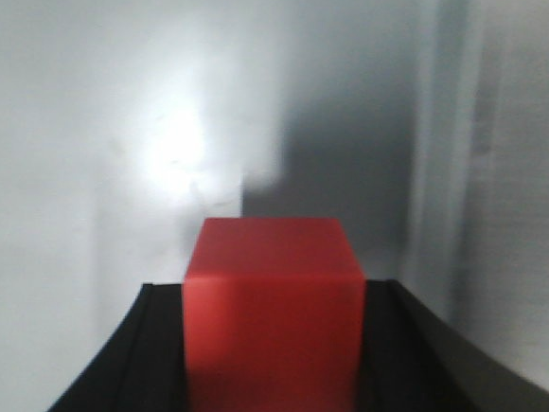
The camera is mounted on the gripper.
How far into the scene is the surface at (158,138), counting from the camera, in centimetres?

16.5 centimetres

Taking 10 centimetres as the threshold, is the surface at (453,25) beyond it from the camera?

yes

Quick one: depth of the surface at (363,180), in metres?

0.168 metres

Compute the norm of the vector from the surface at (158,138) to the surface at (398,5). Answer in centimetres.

9.4 centimetres

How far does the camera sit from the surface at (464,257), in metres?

0.171 metres

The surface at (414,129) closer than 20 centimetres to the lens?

yes

